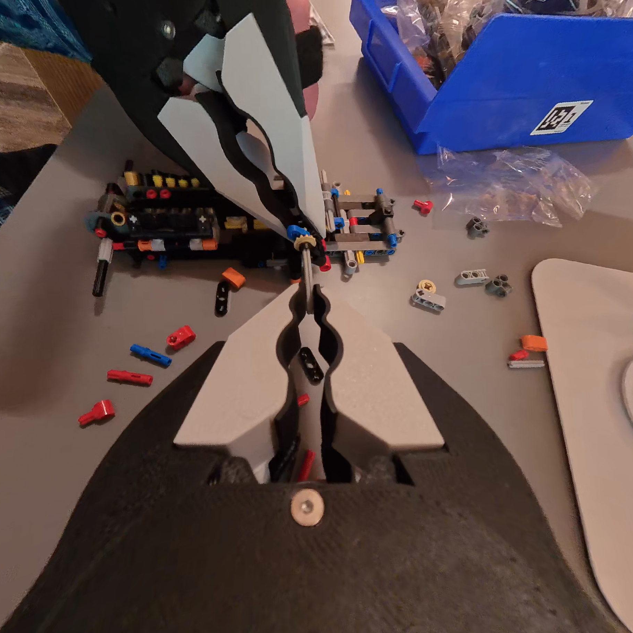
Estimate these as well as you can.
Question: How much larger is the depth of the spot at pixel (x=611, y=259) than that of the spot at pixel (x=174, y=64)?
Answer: 4.5 in

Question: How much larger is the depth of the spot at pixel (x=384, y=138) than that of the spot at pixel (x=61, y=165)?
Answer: 2.5 in

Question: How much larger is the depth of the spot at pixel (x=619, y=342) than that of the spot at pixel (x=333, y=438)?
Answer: 5.1 in

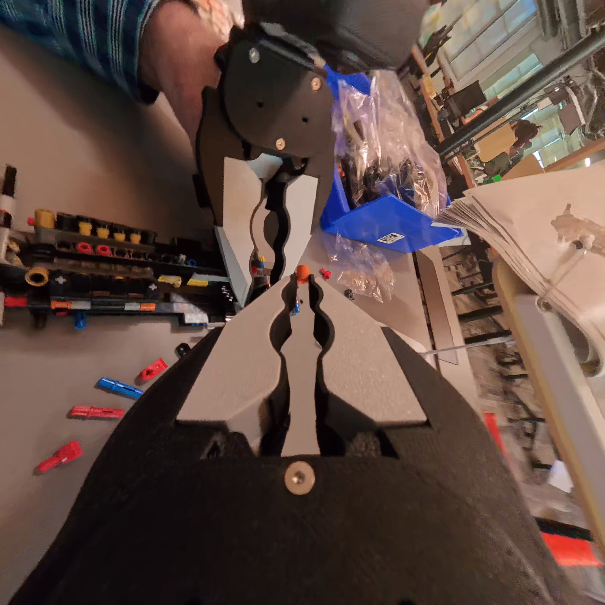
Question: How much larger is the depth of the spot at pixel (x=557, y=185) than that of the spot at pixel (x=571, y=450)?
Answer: 3.4 in

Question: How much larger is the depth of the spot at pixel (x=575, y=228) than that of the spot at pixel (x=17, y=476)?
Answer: 5.2 in

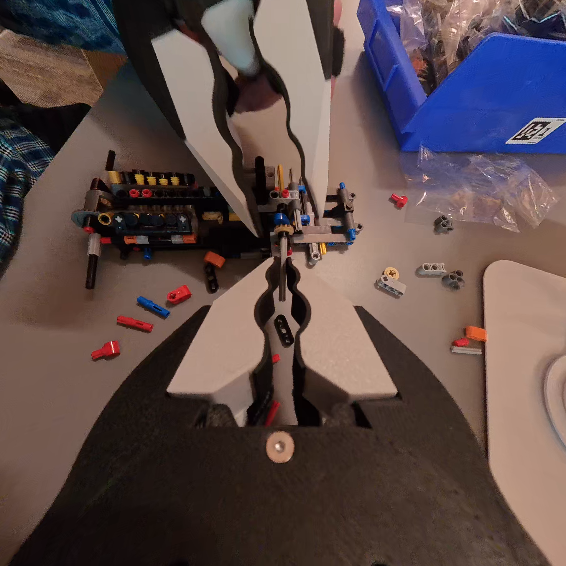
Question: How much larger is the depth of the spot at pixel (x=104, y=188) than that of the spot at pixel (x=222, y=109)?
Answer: 1.8 in

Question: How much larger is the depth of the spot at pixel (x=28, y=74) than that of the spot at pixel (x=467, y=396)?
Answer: 42.1 in

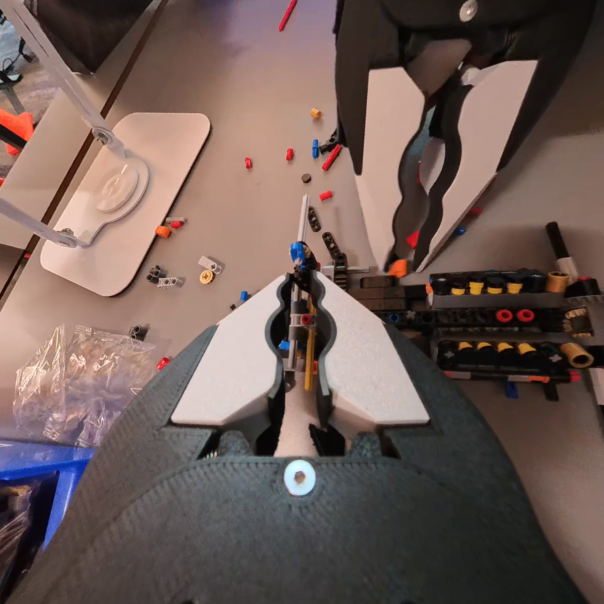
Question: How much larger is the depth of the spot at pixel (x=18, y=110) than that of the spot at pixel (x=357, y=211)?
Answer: 90.3 in

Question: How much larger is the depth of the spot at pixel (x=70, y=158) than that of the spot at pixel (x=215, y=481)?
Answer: 12.2 in

